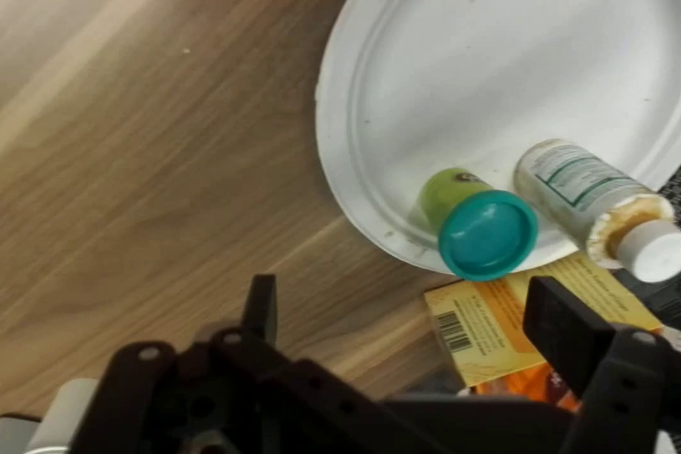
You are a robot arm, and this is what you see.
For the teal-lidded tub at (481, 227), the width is 4.7 cm.
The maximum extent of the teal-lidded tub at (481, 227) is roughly 6.8 cm.
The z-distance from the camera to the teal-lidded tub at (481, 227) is 23.6 cm.
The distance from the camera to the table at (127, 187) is 26.3 cm.
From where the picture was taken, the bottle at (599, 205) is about 21.6 cm away.
